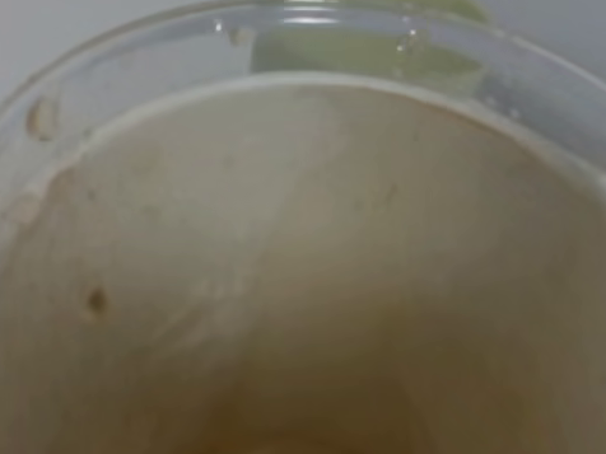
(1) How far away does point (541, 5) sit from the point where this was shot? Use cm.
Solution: 44.3 cm.
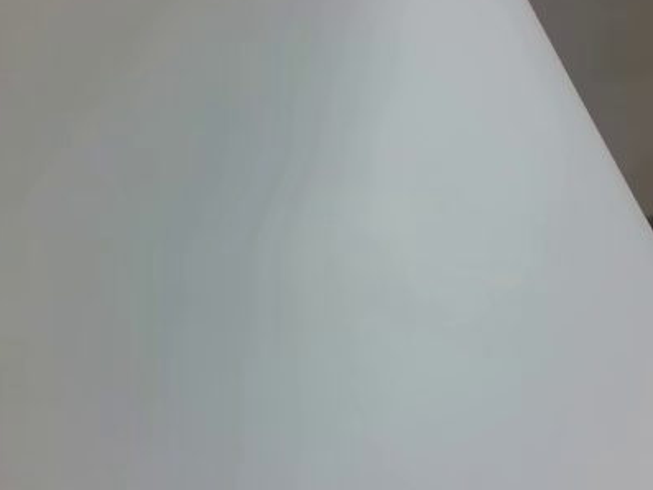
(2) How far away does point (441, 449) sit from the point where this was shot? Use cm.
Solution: 37.8 cm.
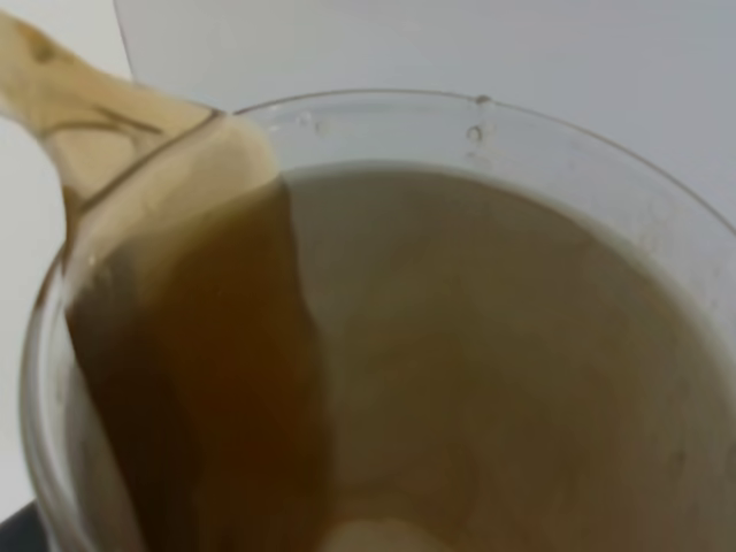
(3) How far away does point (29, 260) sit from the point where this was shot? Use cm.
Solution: 27.2 cm.
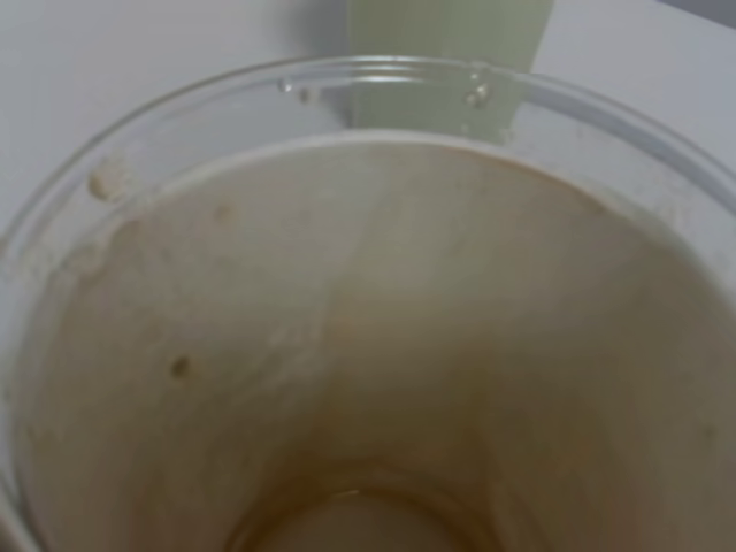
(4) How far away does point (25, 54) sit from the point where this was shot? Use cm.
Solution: 27.0 cm.
